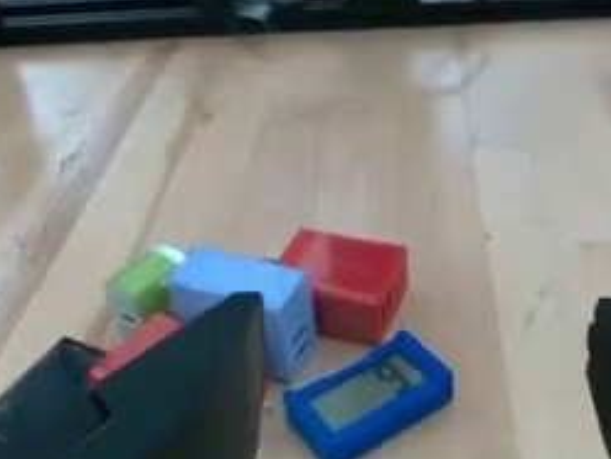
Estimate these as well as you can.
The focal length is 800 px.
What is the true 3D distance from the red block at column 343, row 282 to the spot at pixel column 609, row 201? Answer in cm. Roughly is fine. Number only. 17
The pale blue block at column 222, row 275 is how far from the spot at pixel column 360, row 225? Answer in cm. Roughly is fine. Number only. 12
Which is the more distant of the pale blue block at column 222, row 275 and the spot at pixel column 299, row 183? spot at pixel column 299, row 183
